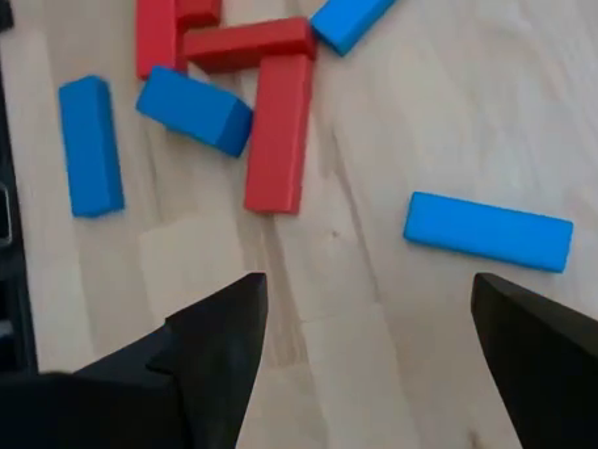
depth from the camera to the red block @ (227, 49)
Estimated at 0.240m.

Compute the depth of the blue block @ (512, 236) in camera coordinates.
I'd say 0.194m.

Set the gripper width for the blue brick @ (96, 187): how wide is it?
About 0.032m, judging by the image.

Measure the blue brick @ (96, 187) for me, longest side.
About 0.092m, I think.

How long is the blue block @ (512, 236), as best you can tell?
About 0.072m, I think.

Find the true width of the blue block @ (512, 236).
0.024m wide.

